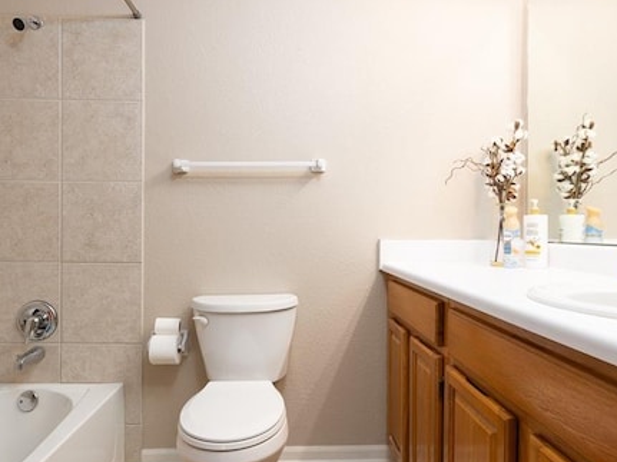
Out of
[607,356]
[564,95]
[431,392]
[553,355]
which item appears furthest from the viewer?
[564,95]

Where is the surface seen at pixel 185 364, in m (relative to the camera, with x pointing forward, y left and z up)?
(1.64, 0.52, -0.56)

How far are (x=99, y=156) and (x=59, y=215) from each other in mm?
290

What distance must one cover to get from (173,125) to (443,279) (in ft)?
3.97

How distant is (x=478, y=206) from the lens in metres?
1.77

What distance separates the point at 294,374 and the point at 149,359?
23.5 inches

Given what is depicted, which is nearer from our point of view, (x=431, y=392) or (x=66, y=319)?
(x=431, y=392)

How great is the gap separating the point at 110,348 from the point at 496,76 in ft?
6.55

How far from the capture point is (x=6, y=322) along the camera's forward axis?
1561 millimetres

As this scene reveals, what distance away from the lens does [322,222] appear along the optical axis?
1.70m

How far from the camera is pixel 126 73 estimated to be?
63.6 inches

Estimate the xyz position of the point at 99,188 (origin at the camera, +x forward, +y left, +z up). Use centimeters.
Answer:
(160, 86, 18)

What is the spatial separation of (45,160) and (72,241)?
346 millimetres

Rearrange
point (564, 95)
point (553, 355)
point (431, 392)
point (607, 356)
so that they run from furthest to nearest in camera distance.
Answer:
point (564, 95) → point (431, 392) → point (553, 355) → point (607, 356)

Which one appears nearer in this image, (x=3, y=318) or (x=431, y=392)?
(x=431, y=392)

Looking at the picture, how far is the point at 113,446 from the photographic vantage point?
152 cm

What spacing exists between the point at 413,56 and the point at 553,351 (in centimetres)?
141

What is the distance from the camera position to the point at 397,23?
1.72 metres

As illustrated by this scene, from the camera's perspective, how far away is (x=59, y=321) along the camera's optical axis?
158 centimetres

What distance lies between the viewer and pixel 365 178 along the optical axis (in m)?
1.72

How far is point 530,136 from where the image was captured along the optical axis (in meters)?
1.72

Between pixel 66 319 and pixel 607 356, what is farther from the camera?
pixel 66 319

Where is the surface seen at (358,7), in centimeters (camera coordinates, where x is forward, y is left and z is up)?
(171, -21, 94)
